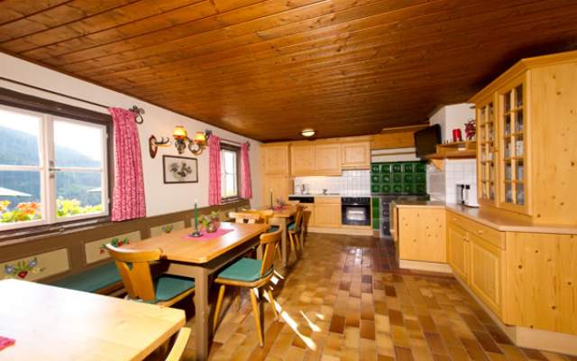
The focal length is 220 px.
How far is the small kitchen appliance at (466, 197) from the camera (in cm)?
283.4
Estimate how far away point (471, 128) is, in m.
2.920
